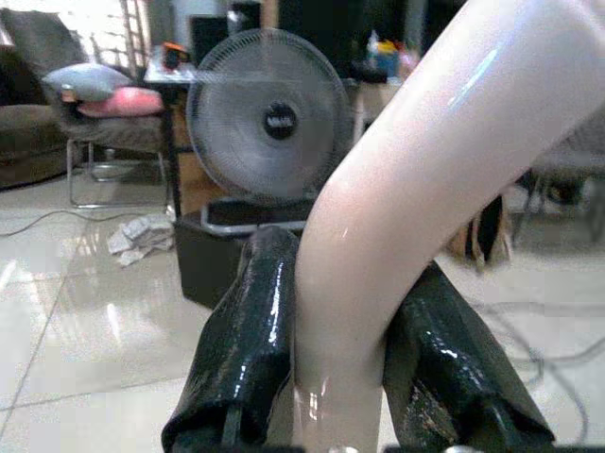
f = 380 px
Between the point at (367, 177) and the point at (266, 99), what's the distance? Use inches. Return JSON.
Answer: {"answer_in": 36.2}
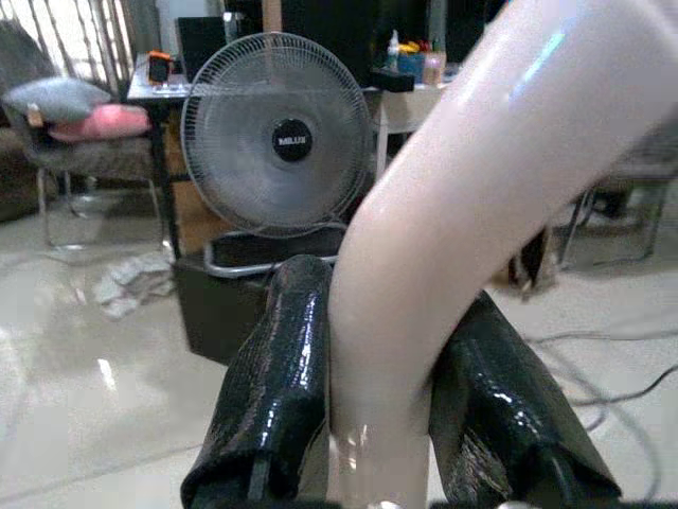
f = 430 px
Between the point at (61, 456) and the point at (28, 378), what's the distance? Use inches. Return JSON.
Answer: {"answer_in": 11.3}
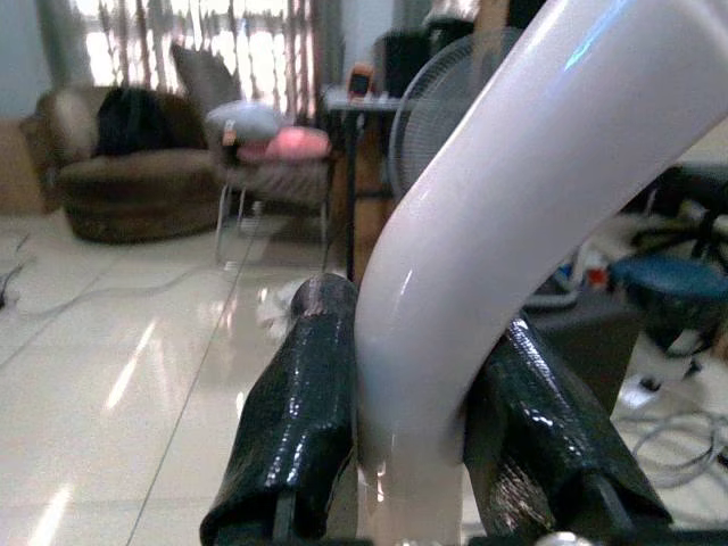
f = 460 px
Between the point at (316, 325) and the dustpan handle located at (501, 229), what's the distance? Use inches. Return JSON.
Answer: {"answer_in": 1.2}
